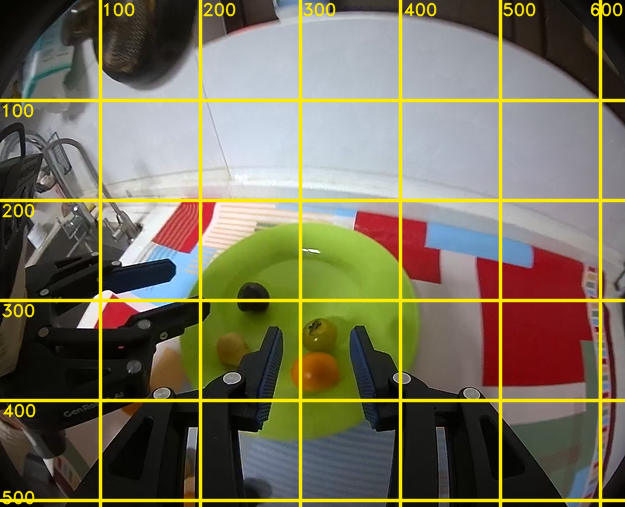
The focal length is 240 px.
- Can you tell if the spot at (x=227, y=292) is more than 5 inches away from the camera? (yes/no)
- yes
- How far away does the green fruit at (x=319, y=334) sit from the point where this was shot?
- approximately 7.0 inches
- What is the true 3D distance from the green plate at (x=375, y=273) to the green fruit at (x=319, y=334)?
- approximately 3.3 inches
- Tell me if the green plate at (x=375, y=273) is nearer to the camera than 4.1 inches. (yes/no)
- no
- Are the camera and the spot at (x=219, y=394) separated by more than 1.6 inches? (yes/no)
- yes
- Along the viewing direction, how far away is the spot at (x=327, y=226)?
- approximately 10.3 inches
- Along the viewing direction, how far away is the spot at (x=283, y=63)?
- approximately 6.9 inches
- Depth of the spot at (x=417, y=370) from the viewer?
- approximately 6.9 inches
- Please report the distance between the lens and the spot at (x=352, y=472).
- approximately 5.1 inches
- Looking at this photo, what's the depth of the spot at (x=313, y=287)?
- approximately 9.2 inches
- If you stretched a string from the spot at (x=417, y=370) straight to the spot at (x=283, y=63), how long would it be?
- approximately 12.4 inches
